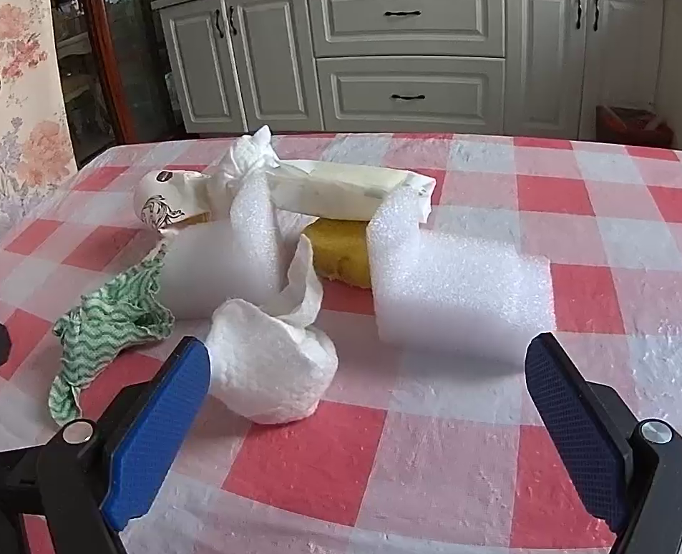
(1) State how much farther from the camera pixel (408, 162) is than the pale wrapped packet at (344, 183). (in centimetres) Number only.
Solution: 12.6
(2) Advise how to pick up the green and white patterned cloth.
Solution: Pinch a raised fold of the cloth and lift it slowly so it doesn't drag the items next to it.
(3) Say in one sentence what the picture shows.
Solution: A robot gripper's view of assorted foam, cloth and wrapped items heaped on a checked tablecloth in a room with cabinets.
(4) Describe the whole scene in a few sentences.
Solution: A gripper with two blue-padded fingers faces a pile of soft items on a table with a red and white checked tablecloth. The pile includes white foam pieces, a crumpled white wad, a green and white patterned cloth, something yellow and some pale wrapped items. Behind the table are light grey cabinets with dark handles.
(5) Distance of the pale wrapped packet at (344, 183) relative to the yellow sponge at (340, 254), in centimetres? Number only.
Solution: 3.9
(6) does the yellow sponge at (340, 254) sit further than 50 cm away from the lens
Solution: nope
